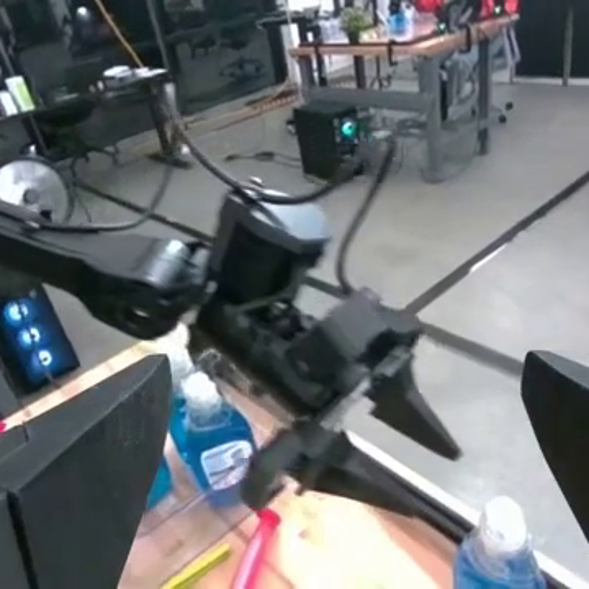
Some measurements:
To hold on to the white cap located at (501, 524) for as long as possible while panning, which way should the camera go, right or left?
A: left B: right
B
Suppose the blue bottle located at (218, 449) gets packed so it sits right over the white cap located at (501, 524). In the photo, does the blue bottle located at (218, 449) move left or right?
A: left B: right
B
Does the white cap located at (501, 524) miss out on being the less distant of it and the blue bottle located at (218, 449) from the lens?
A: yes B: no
B
